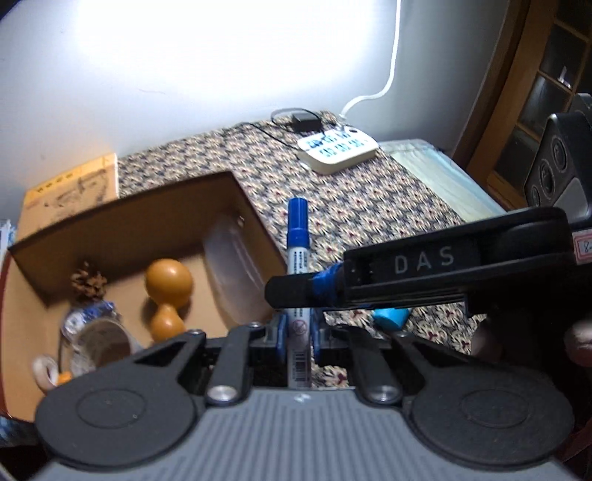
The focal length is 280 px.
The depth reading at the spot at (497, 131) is 115 cm.
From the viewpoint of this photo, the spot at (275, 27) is 47 cm away.
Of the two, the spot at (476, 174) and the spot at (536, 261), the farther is the spot at (476, 174).
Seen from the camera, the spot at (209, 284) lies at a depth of 33 cm.
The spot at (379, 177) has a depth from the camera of 53 cm.
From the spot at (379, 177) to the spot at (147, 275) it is 45 cm.
